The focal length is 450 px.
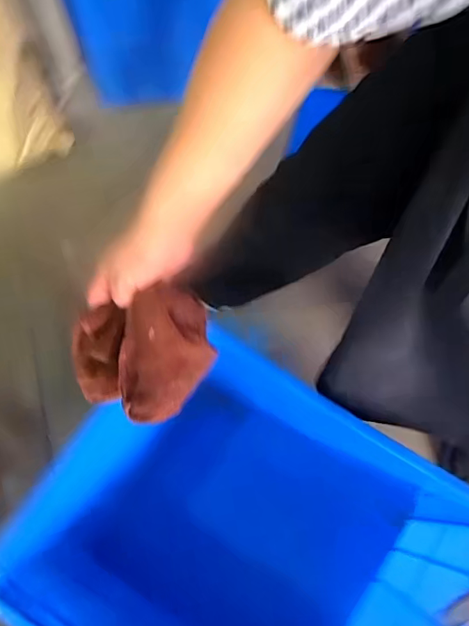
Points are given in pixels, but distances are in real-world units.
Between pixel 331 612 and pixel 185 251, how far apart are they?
32.79 inches

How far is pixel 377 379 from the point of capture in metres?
0.646

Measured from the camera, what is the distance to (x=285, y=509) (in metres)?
1.051

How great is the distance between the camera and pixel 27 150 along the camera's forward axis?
1206mm

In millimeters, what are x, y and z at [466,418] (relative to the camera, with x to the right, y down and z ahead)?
(333, 166, 624)

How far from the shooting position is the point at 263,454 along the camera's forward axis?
1130mm

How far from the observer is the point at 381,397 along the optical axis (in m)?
0.660

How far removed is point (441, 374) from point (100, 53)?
1.068 metres

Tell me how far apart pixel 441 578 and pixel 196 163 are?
2.303ft

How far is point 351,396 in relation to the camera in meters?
0.668

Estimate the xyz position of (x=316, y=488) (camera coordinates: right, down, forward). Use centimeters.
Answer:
(20.8, 46.7, 106.4)

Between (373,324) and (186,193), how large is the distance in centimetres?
33.0

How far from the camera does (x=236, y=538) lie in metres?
0.997

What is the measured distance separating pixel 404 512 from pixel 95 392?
0.755 meters

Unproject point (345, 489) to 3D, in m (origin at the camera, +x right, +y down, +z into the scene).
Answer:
(0.275, 0.458, 1.041)

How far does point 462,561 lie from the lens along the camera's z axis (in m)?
0.629

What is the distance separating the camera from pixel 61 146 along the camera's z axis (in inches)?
49.04
